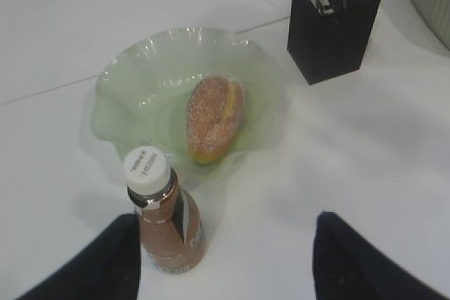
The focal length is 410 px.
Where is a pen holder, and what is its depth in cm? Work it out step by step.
Position in the image: (332, 27)
Endpoints: (291, 19), (371, 28)
Size in the image = sqrt((371 - 291)**2 + (28 - 19)**2) = 81 px
True size ~ 9.3 cm
Depth = focal length * true size / size in the image = 410 * 9.3 / 81 = 47.1 cm
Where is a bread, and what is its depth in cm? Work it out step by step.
Position in the image: (214, 116)
Endpoints: (214, 75), (214, 162)
Size in the image = 162 - 75 = 87 px
True size ~ 9.7 cm
Depth = focal length * true size / size in the image = 410 * 9.7 / 87 = 45.7 cm
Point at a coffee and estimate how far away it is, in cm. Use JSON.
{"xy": [162, 214], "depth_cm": 30.8}
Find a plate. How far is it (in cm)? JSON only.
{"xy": [131, 89], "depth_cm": 49.9}
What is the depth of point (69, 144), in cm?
49.4
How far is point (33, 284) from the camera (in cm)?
40.3
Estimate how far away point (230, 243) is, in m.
0.412
